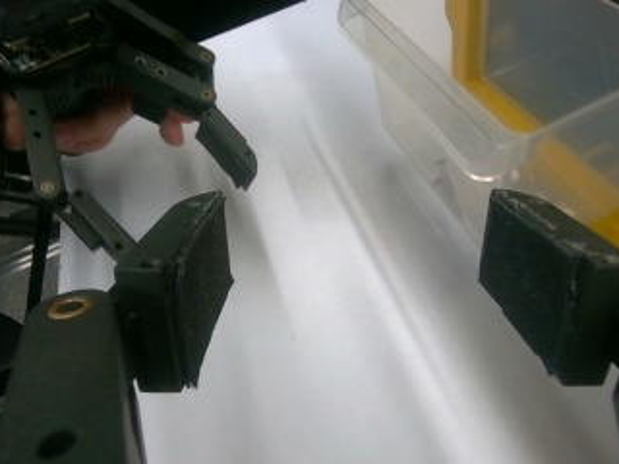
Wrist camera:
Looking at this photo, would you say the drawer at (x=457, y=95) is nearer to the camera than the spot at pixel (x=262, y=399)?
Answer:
Yes.
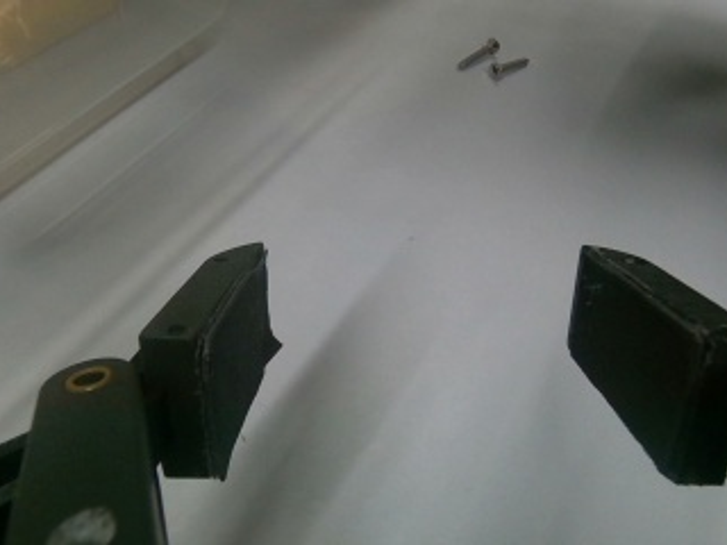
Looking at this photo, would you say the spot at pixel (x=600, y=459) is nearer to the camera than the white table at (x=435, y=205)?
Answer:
Yes.
